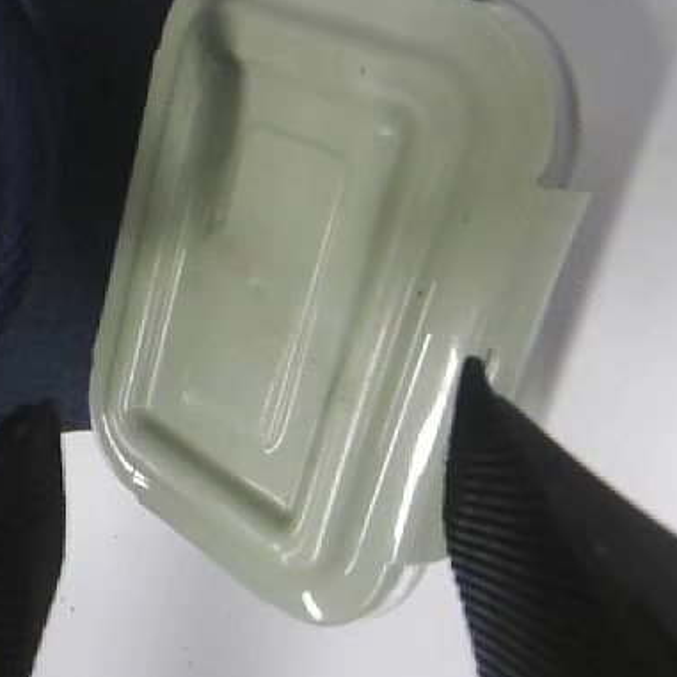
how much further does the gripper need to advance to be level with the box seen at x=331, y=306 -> The box seen at x=331, y=306 is 2.7 in ahead.
